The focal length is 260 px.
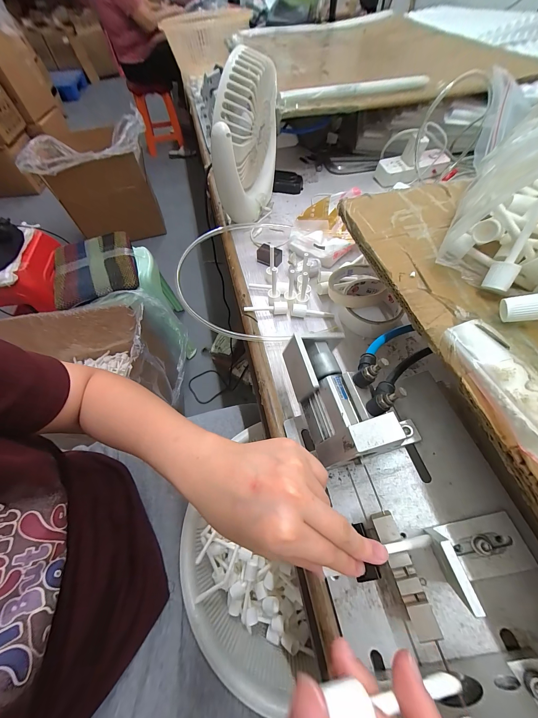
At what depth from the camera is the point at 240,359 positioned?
1.120 m

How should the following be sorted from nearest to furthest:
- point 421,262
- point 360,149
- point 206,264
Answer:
point 421,262 → point 360,149 → point 206,264

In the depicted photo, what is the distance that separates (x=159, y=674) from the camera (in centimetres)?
29.2

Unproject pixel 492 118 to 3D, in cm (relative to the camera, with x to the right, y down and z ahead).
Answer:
(43.9, -47.2, 50.2)

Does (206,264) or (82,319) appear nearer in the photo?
(82,319)

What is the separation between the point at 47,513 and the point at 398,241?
1.356 ft

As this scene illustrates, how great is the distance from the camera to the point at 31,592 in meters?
0.200

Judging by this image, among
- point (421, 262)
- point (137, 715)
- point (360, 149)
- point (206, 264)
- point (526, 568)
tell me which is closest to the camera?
point (526, 568)

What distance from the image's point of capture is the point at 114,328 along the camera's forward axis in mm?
810

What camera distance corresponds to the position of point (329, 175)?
61.1 cm

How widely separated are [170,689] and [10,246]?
1.233 metres

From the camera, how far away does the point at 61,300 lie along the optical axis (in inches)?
30.54

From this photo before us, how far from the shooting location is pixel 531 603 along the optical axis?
0.176 metres

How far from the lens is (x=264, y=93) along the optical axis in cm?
37.3

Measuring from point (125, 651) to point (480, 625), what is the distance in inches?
12.97

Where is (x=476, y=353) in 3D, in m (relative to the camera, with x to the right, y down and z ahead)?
(0.142, -0.004, 0.175)

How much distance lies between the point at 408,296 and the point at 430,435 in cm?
12.9

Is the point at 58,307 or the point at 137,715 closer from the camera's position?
the point at 137,715

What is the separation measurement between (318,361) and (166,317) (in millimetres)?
697

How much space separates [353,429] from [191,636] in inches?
14.53

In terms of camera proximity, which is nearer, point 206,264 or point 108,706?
point 108,706

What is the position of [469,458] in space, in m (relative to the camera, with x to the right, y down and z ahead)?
(0.173, 0.086, 0.221)

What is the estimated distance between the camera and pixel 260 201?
0.492 m
